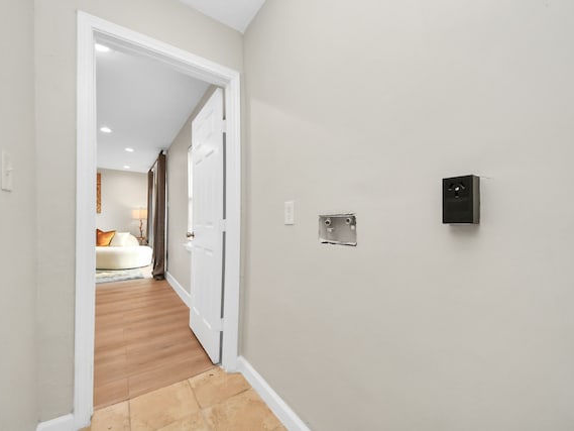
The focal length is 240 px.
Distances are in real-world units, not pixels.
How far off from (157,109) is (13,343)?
3.11 meters

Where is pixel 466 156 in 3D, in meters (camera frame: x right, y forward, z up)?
(0.49, 0.66, 0.16)

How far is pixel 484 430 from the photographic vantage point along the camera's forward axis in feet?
2.05

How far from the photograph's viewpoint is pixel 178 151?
13.3ft

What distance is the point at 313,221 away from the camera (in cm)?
118

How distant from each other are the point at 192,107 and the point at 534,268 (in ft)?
11.7

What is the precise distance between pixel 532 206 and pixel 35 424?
211 cm

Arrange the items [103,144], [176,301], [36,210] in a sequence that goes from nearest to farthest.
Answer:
[36,210]
[176,301]
[103,144]

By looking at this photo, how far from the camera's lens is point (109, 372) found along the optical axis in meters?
1.71

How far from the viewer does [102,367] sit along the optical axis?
177 centimetres

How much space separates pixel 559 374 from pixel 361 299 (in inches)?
20.0

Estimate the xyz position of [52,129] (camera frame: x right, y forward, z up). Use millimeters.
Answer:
(-1185, 1202, 433)

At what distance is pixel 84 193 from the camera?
1.26 meters

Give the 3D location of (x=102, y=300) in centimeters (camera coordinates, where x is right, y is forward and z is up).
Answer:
(-252, 324, -115)

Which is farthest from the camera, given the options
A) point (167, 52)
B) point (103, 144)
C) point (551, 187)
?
point (103, 144)

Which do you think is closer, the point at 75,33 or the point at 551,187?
the point at 551,187

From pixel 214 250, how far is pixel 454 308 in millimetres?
1570

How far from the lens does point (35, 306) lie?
1.15m

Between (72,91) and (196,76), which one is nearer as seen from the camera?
(72,91)

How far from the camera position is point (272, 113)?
148cm

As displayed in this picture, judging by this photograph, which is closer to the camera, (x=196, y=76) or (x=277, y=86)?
(x=277, y=86)

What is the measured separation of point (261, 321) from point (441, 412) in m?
1.05

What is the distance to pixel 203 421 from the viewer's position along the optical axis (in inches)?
51.1
